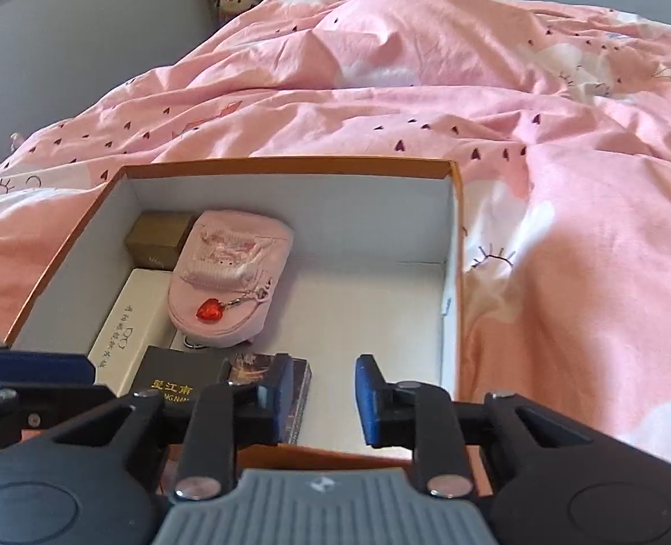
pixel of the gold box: (x=159, y=236)
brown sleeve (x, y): not in view
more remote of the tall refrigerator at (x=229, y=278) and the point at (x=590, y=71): tall refrigerator not found
